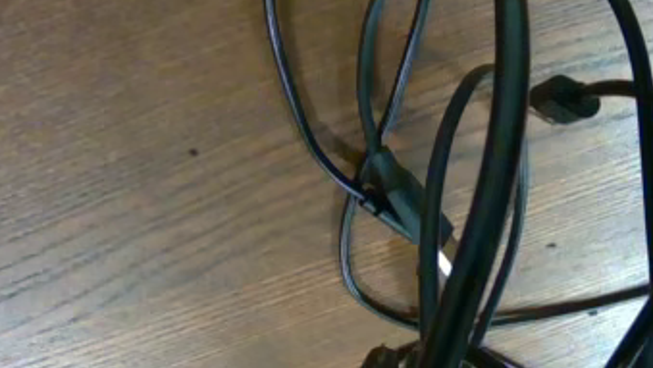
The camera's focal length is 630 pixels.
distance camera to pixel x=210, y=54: 0.19 m
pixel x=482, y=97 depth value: 0.21 m
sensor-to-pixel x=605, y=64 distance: 0.21 m
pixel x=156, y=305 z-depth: 0.22 m
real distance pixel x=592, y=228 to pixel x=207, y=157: 0.14 m
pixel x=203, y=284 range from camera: 0.22 m
